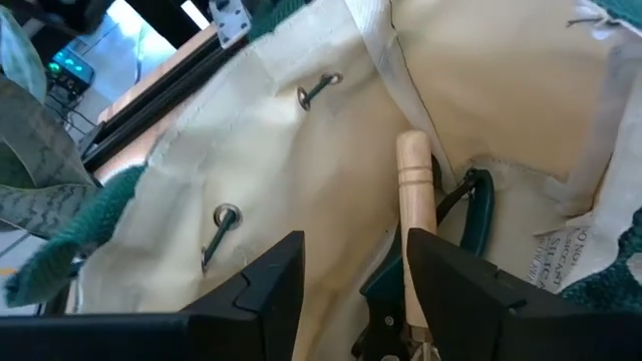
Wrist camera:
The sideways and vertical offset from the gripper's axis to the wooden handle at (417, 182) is three centimetres to the right and one centimetre up.
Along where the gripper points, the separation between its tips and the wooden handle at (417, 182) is four centimetres.
